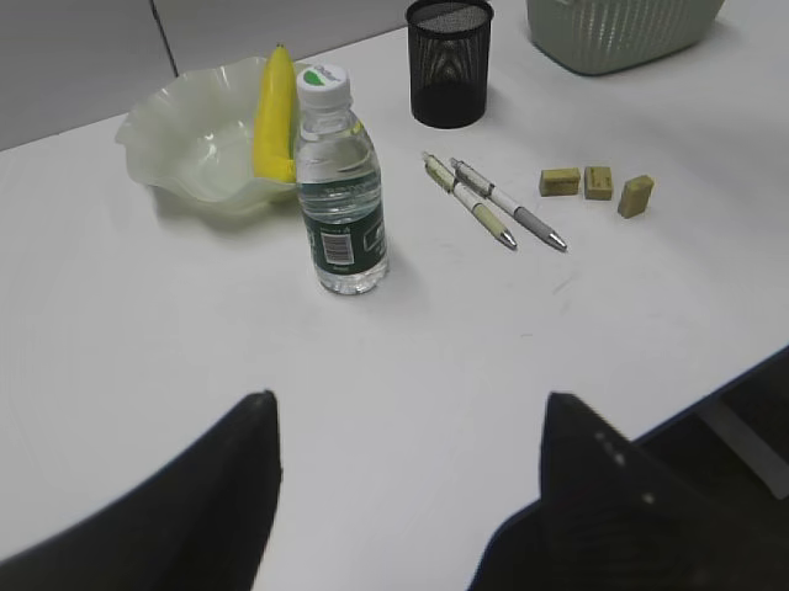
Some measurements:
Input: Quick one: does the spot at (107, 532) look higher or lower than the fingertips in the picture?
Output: Lower.
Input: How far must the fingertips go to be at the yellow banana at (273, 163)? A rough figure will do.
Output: Roughly 44 centimeters.
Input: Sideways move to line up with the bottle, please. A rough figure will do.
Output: 4 centimeters to the left.
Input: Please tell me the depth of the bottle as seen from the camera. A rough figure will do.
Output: Roughly 39 centimeters.
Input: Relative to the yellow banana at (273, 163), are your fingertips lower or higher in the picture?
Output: Lower.
